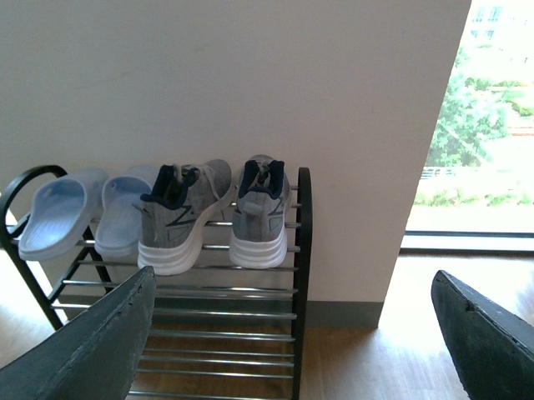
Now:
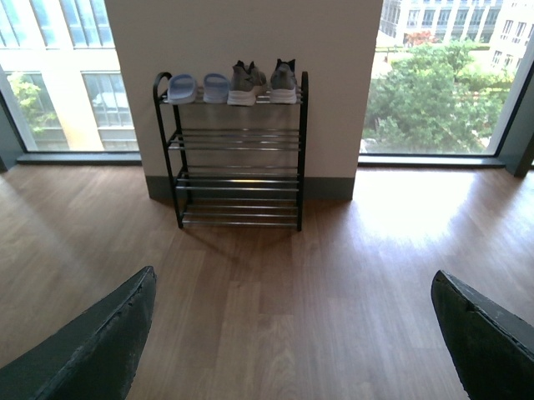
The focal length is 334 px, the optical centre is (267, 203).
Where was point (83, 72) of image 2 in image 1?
hidden
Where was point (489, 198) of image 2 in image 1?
hidden
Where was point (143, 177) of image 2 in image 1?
hidden
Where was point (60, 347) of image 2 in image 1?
on the gripper
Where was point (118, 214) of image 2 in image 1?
hidden
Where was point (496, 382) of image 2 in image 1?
on the gripper
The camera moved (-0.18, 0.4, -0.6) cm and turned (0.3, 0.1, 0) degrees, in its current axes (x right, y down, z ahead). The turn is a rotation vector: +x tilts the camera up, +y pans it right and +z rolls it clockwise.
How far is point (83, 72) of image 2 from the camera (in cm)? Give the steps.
Match in image 1: hidden, so can't triangulate
Depth by eye ≈ 162.6 cm
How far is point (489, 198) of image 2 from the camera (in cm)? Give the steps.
Match in image 1: hidden, so can't triangulate
Depth by eye ≈ 148.0 cm
